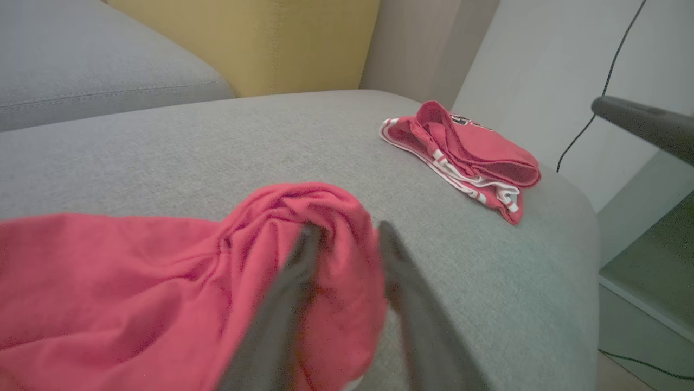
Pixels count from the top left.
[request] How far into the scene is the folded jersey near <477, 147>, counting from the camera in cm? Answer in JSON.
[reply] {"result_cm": 27.3}
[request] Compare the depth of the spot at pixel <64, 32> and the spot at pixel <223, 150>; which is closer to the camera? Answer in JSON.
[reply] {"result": "spot at pixel <223, 150>"}
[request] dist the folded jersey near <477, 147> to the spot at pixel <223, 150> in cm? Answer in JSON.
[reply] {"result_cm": 25.4}
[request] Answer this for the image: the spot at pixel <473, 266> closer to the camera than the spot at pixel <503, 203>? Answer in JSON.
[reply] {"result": true}
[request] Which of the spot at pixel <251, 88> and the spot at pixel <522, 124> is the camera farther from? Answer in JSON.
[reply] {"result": "spot at pixel <522, 124>"}
